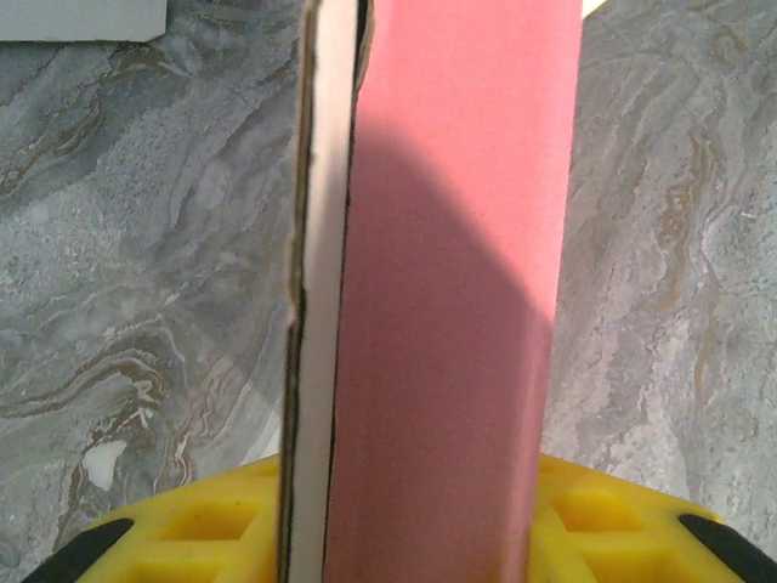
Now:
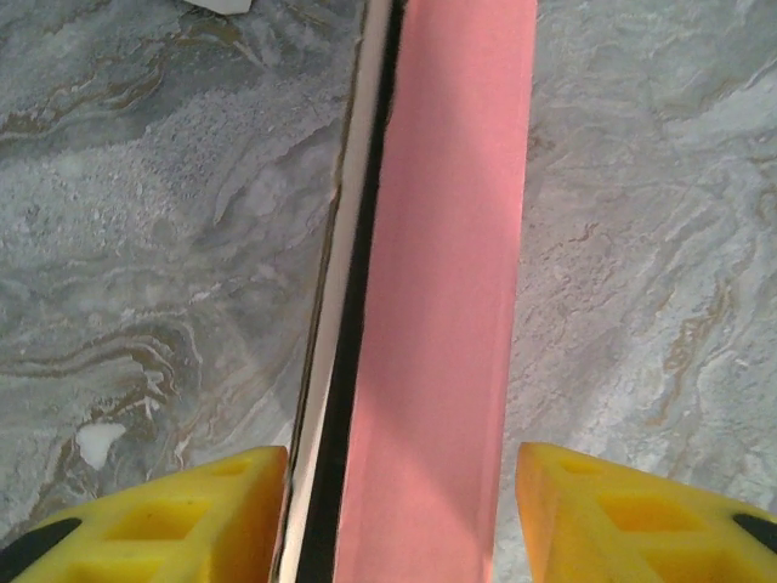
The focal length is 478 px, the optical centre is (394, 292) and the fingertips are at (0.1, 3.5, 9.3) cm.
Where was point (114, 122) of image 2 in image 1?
[69, 164]
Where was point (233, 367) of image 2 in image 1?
[215, 358]
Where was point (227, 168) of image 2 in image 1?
[174, 174]
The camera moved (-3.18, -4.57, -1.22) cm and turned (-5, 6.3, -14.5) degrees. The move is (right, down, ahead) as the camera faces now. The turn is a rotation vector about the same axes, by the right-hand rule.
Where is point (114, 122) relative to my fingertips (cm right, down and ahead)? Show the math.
Same point in image 1: (69, 164)
Lens distortion: small
Corrected for the turn = (69, 164) rotated by (5, -6.3, 14.5) degrees = (27, 10)
Disparity in y = 10 - 122 = -112 px
Pixels from centre = 10 - 292 = -282 px
Depth = (focal length × move down - pixels from centre × move ahead) / disparity = (478 × (-4.57) - (-282) × (-1.22)) / (-112) = (-2184.46 - 344.04) / (-112) = -2528.5 / (-112) = 22.6 cm
Right of the camera ≈ -13.4 cm
Down from the camera ≈ -8.1 cm
Offset = (right, down, depth) - fingertips = (-13.4, -8.1, 22.6) - (0.1, 3.5, 9.3) = (-13.5, -11.6, 13.3) cm
Between the fingers? no
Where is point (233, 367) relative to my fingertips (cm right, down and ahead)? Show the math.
Same point in image 1: (215, 358)
Lens distortion: small
Corrected for the turn = (215, 358) rotated by (5, -6.3, 14.5) degrees = (147, 263)
Disparity in y = 263 - 367 = -104 px
Pixels from centre = 263 - 292 = -29 px
Depth = (focal length × move down - pixels from centre × move ahead) / disparity = (478 × (-4.57) - (-29) × (-1.22)) / (-104) = (-2184.46 - 35.38) / (-104) = -2219.84 / (-104) = 21.3 cm
Right of the camera = (x - centre x) × depth / focal length = (233 - 394) × 21.3 / 478 = -7.2 cm
Down from the camera = (y - centre y) × depth / focal length = (367 - 292) × 21.3 / 478 = 3.3 cm
Offset = (right, down, depth) - fingertips = (-7.2, 3.3, 21.3) - (0.1, 3.5, 9.3) = (-7.3, -0.2, 12.0) cm
Between the fingers? no
